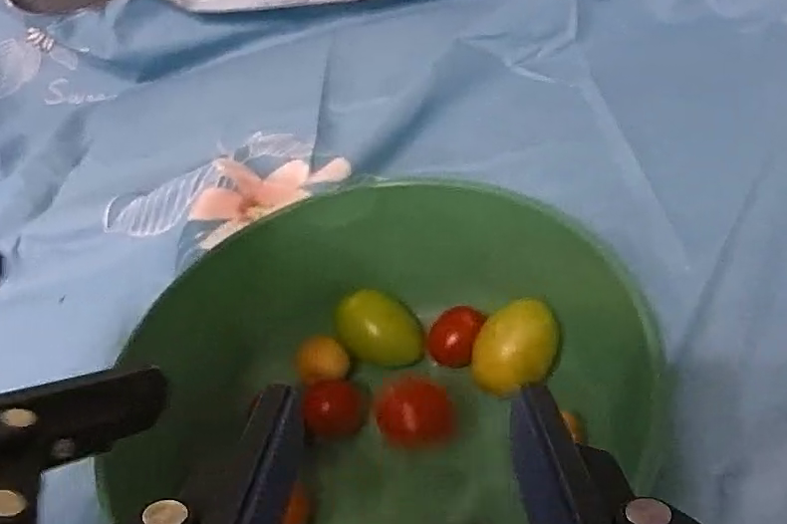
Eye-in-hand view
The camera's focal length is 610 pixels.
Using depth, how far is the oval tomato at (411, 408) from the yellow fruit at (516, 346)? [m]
Approx. 0.051 metres

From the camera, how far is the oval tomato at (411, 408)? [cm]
Approx. 24.9 centimetres

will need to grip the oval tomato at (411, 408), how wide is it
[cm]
Approx. 3.3 centimetres

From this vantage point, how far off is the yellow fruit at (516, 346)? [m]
Approx. 0.251 metres

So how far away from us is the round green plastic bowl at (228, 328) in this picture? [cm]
Approx. 27.4 centimetres

